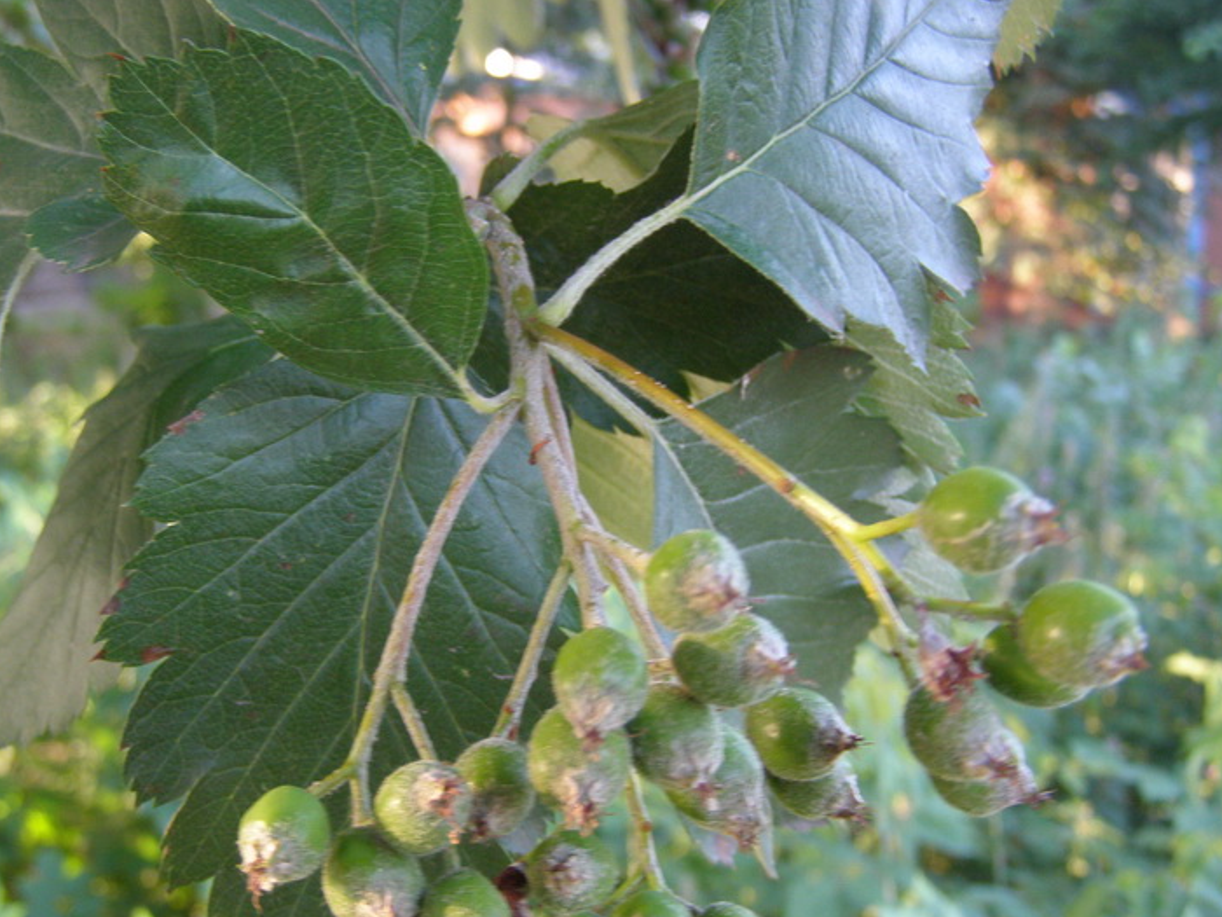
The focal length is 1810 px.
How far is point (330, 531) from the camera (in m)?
0.258
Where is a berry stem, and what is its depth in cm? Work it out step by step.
Pixel: (409, 613)
Endpoints: (356, 823), (517, 400)
Size in the image = √((517 - 356)² + (823 - 400)²) = 453 px
Physical size ≈ 5.6 cm
Distance = focal length · physical size / size in the image = 1810 · 5.6 / 453 = 22.4 cm
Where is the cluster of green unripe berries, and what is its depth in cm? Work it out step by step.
Pixel: (1016, 647)
Endpoints: (988, 814), (1023, 486)
Size in the image = √((1023 - 988)² + (814 - 486)²) = 330 px
Physical size ≈ 3.8 cm
Distance = focal length · physical size / size in the image = 1810 · 3.8 / 330 = 20.8 cm
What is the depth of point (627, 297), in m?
0.273
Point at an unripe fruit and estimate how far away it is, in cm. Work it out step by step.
Pixel: (985, 519)
Endpoints: (917, 514), (1062, 530)
Size in the image = √((1062 - 917)² + (530 - 514)²) = 146 px
Physical size ≈ 1.6 cm
Distance = focal length · physical size / size in the image = 1810 · 1.6 / 146 = 19.8 cm
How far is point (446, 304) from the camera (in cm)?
23.1
